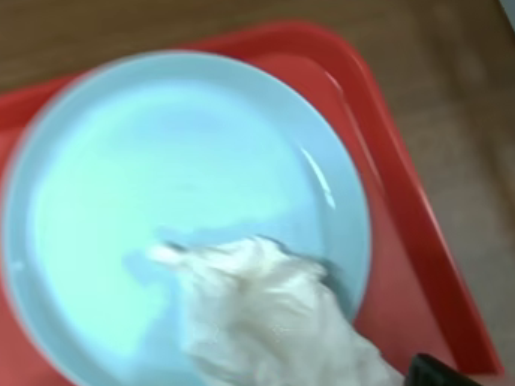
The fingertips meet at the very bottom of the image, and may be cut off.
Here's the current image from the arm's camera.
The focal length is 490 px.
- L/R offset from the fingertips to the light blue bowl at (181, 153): left 6 mm
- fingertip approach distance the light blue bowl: 182 mm
